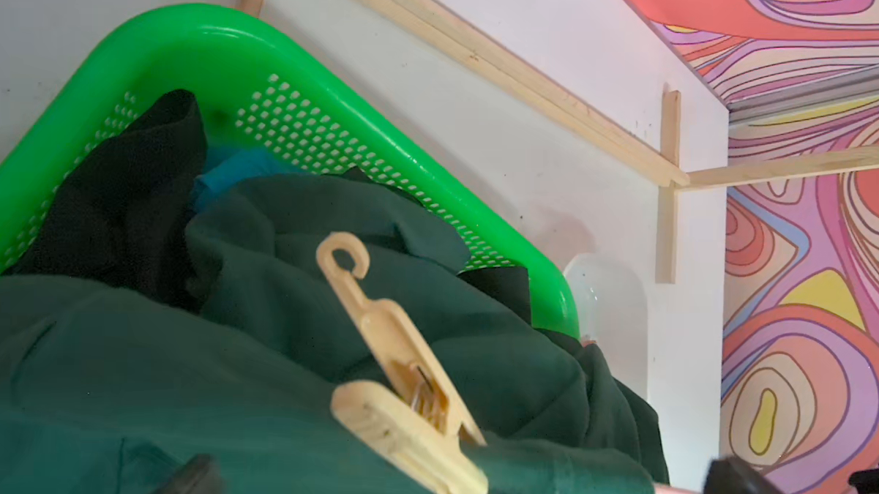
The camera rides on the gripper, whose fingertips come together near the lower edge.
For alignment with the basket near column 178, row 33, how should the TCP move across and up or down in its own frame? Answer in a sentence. The alignment correction needed for the basket near column 178, row 33 in the gripper's own frame is 136 millimeters left and 50 millimeters up.
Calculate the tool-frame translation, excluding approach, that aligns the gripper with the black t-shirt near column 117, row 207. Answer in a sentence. The sideways and vertical offset from the gripper's axis to the black t-shirt near column 117, row 207 is 168 millimeters left and 22 millimeters down.
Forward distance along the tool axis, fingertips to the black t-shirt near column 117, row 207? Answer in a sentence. In the gripper's forward direction, the gap from the tips to the black t-shirt near column 117, row 207 measures 153 millimeters.
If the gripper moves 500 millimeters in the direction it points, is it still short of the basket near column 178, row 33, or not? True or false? false
